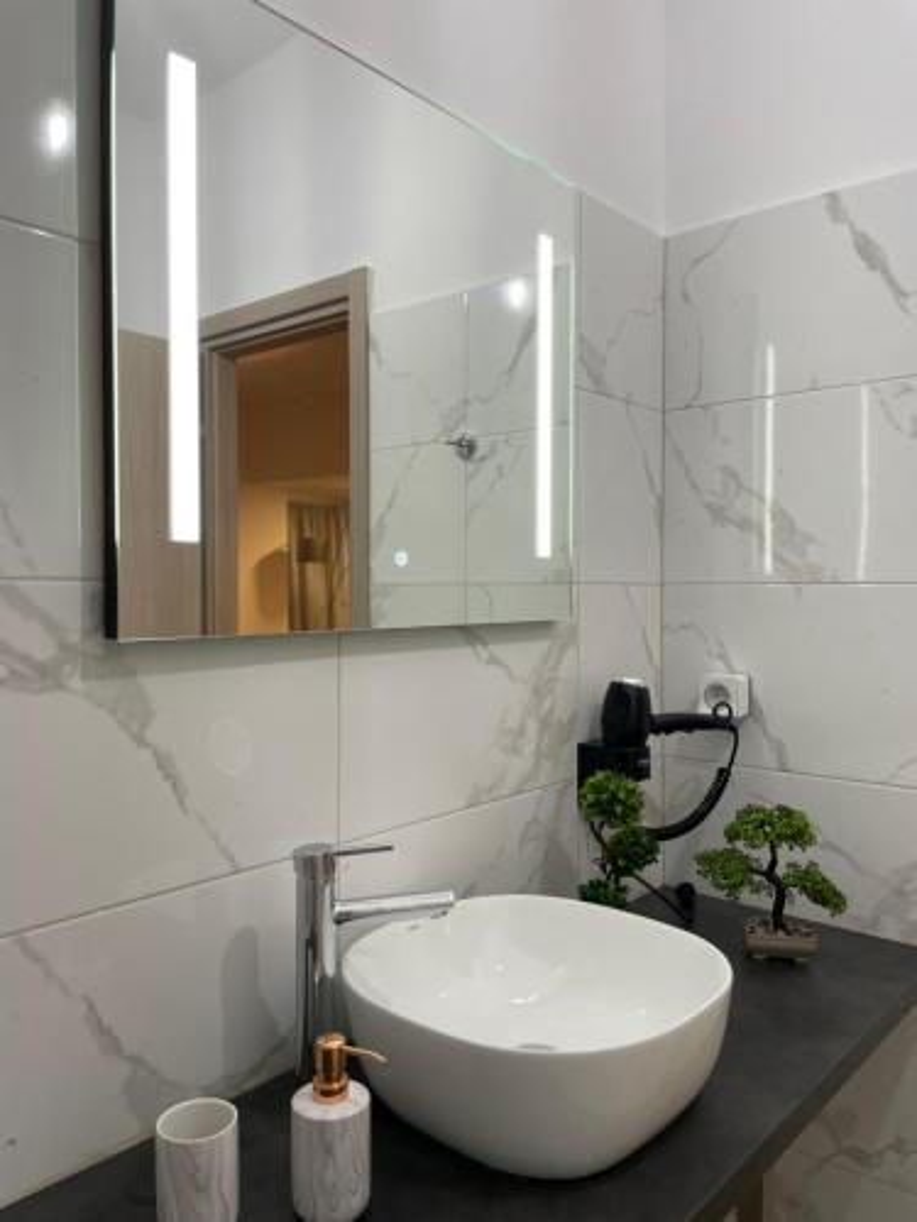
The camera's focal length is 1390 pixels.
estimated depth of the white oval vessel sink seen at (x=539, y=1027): 1.57 meters
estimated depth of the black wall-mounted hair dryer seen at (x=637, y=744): 1.94 meters
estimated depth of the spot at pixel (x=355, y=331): 1.61 meters
